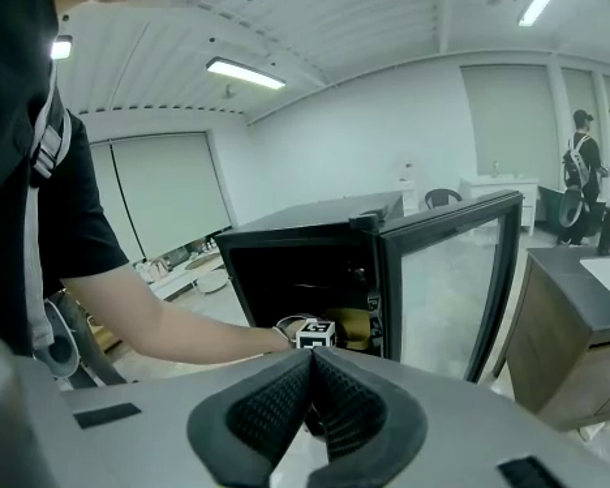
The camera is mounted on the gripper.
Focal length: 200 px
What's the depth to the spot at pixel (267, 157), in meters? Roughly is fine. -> ~4.2 metres.
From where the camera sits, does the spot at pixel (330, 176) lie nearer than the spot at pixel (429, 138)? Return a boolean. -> False
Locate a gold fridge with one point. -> Not found.
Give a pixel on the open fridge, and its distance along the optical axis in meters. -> (292, 262), 0.5 metres
